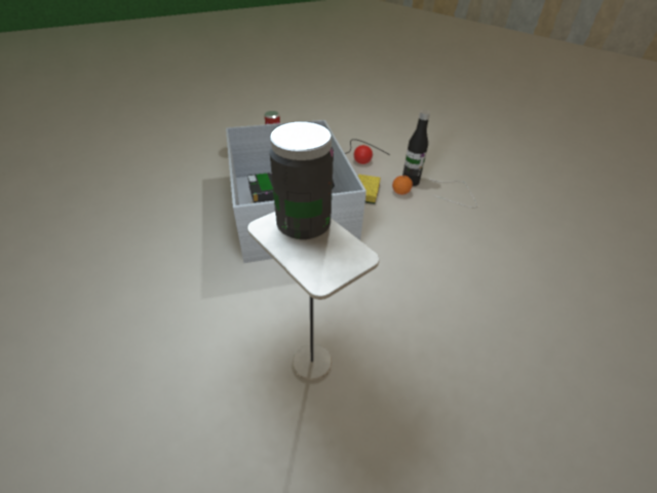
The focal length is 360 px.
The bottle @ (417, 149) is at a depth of 42 inches.
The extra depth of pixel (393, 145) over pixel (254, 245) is 20 inches.
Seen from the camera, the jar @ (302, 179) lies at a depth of 16 inches.
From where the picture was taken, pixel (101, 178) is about 45 inches away.
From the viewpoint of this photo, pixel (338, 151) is 39 inches away.
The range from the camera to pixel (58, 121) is 57 inches.
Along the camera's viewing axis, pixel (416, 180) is 45 inches out.
